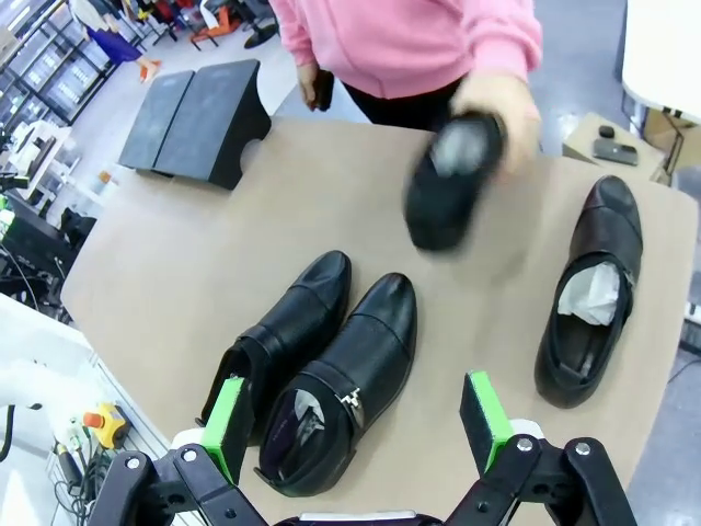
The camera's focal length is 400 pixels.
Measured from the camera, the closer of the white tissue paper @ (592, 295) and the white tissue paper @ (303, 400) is the white tissue paper @ (592, 295).
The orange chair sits 3180 mm from the camera.
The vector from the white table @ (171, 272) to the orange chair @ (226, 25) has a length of 3554 mm.
